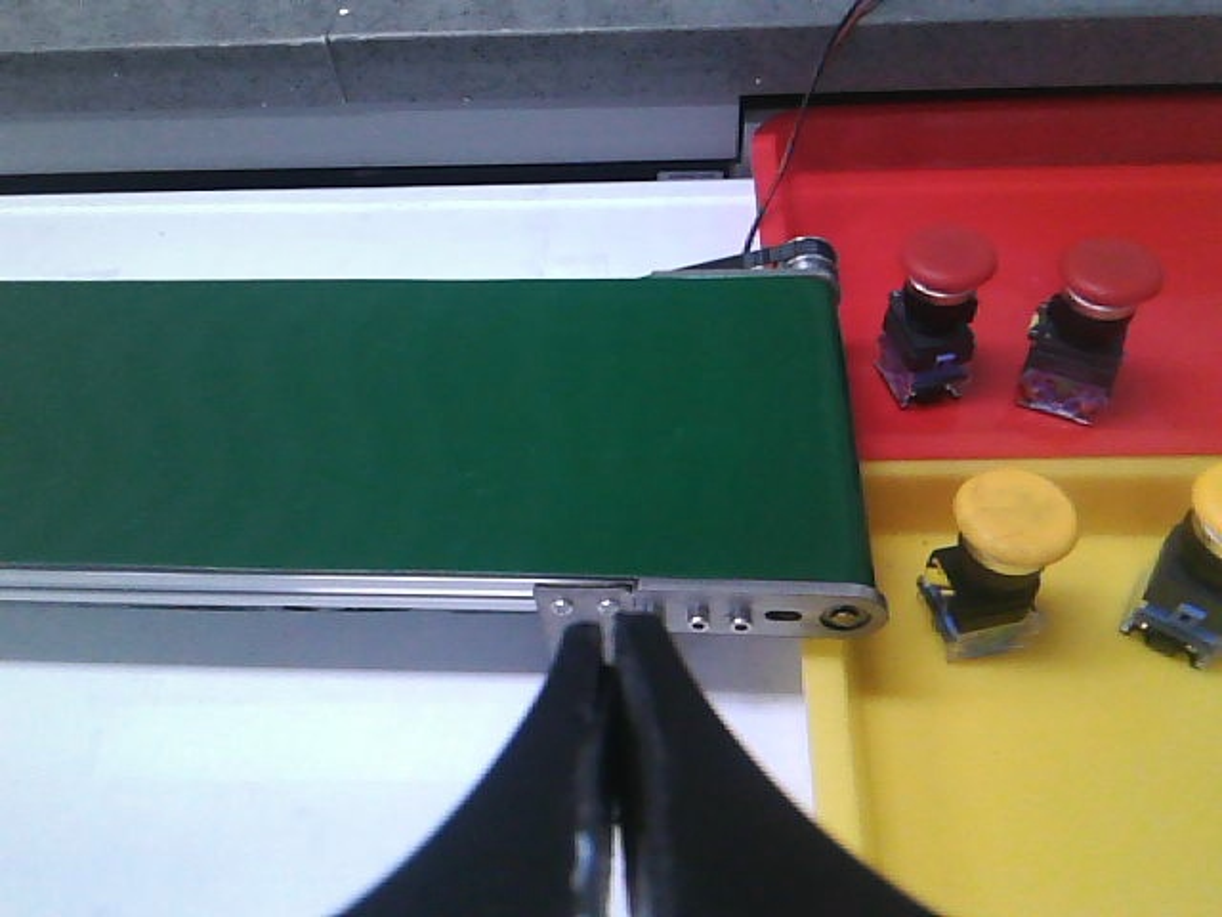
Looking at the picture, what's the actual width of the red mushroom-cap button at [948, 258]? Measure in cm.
Roughly 4 cm
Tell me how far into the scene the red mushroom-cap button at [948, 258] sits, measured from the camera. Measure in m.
Roughly 0.38 m
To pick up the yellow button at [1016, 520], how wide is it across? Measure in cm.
Roughly 4 cm
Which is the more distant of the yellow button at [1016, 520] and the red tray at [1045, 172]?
The red tray
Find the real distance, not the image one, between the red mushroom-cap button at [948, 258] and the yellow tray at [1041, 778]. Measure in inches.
Roughly 8 in
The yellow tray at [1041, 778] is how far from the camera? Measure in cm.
Roughly 32 cm
